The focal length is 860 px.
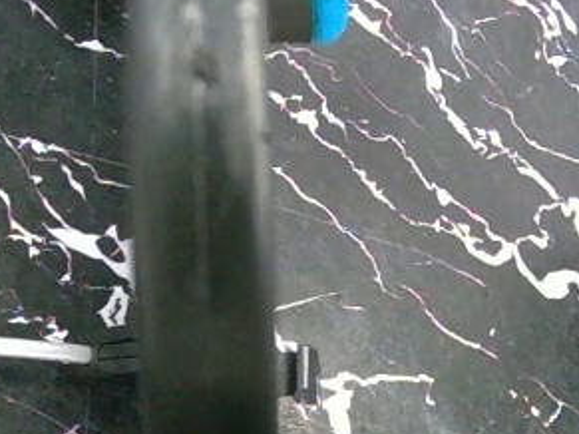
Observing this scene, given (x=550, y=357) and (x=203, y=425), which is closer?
(x=203, y=425)

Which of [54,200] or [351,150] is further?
[351,150]

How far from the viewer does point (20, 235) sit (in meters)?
0.23

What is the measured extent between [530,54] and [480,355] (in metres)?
0.17

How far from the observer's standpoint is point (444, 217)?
1.134 feet

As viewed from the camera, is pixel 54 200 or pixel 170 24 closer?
pixel 170 24

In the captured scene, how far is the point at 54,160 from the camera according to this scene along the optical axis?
0.823ft

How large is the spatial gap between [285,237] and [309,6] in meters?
0.08

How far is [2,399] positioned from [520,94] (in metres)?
0.28

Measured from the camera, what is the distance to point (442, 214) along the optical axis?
13.61 inches

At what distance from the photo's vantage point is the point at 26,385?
22.0 cm

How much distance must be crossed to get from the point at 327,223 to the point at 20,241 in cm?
11.3

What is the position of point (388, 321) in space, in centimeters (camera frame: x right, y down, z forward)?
(3.5, 3.8, 30.7)

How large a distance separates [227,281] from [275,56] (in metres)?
0.28

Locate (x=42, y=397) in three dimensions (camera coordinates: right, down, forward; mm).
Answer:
(-65, 48, 222)

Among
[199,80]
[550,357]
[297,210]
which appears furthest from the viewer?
[550,357]

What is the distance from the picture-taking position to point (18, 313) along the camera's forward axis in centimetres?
22.7

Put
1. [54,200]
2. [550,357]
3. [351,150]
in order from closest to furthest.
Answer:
[54,200], [351,150], [550,357]

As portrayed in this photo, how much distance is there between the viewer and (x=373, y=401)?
288 millimetres

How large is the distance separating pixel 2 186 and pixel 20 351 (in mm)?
47

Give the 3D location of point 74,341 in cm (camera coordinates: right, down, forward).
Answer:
(-5.9, 3.4, 23.3)

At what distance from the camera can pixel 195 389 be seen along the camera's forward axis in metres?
0.05

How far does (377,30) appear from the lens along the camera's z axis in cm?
36.3
